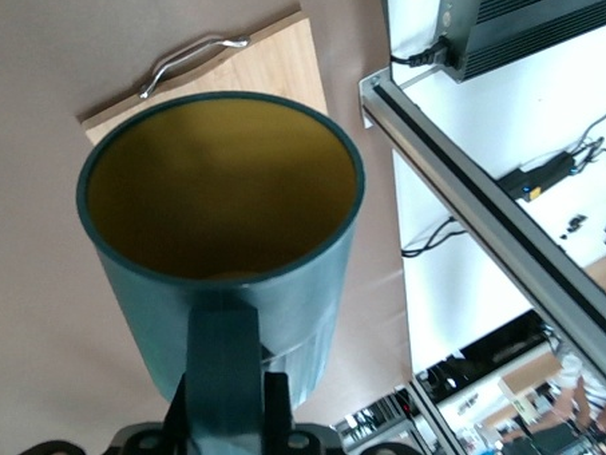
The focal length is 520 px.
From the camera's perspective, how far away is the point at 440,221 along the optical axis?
0.970m

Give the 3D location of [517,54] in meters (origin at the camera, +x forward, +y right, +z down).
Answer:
(0.634, 0.254, -0.207)

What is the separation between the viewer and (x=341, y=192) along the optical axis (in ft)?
0.558

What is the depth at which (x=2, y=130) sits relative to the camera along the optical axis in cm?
44.6

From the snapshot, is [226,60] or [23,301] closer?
[226,60]

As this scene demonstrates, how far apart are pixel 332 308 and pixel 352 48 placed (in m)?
0.466

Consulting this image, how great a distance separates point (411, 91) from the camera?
67.4 cm

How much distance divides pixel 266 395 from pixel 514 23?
1.901 ft

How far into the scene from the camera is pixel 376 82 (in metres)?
0.614

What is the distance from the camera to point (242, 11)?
1.568ft

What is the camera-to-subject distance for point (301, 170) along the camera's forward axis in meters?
0.187

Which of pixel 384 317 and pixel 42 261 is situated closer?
pixel 42 261

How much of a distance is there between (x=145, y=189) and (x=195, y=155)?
0.073 feet

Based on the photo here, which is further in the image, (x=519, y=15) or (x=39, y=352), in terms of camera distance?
(x=39, y=352)

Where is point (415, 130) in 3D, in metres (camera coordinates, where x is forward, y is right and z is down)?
(0.576, 0.122, -0.106)

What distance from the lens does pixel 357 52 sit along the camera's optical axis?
0.577 meters

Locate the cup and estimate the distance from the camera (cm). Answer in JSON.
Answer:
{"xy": [222, 206], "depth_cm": 20.9}

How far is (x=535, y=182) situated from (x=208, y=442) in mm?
990
